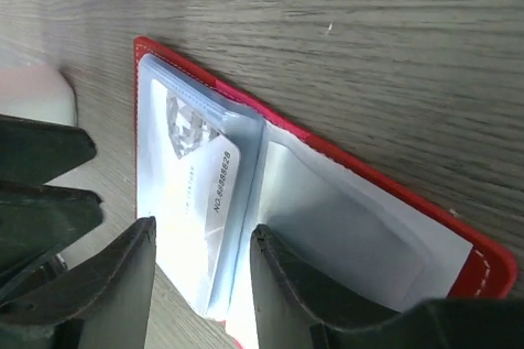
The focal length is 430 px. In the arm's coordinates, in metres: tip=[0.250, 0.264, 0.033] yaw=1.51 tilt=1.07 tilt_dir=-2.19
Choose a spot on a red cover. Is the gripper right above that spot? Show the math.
Red cover: pixel (488, 274)
Spot straight below the gripper: (216, 225)
Gap right in the picture: about 0.081 m
Gap up in the picture: about 0.022 m (measured in the arm's xy plane; from this camera angle, the point appears below the landing spot)
Picture right, in the arm's axes = (cos(yaw), sin(yaw)) = (cos(1.51), sin(1.51)) = (0.061, 0.998)
Picture up, in the arm's axes = (-sin(yaw), cos(yaw)) = (-0.998, 0.061)
Move = gap right * picture right + gap up * picture up = 0.081 * (0.061, 0.998) + 0.022 * (-0.998, 0.061) = (-0.017, 0.082) m
Goal = tip + move = (0.250, 0.264) + (-0.017, 0.082) = (0.233, 0.346) m
Length of the move = sqrt((-0.017)^2 + 0.082^2) = 0.084 m
Lined up (within 0.02 m)? 0.084 >= 0.02, so no
